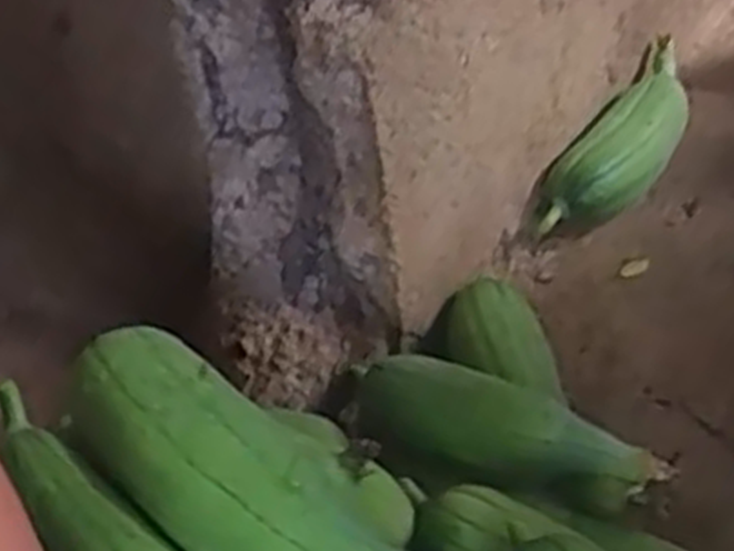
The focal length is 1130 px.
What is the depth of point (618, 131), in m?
0.801
